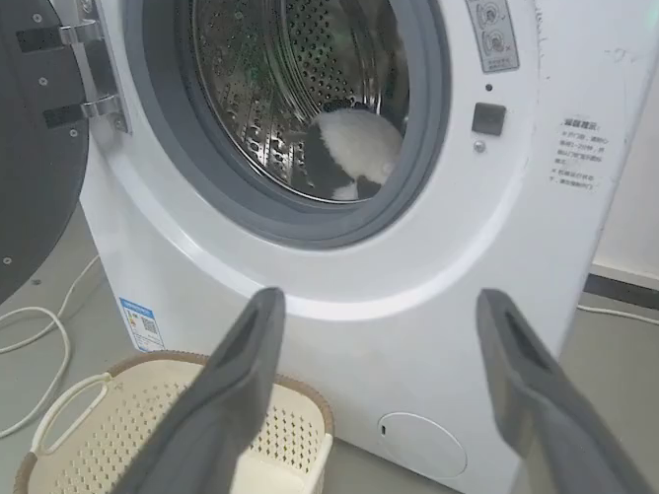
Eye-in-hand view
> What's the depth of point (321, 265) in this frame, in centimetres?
It's 52.1 centimetres away.
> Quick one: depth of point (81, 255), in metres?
Looks like 1.124 metres.
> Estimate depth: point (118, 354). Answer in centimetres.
Point (118, 354) sits about 84.2 centimetres away.
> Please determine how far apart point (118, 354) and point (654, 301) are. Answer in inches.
Somewhere around 38.3 inches.
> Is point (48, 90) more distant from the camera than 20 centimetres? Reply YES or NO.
YES
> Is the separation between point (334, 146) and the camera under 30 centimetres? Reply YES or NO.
NO
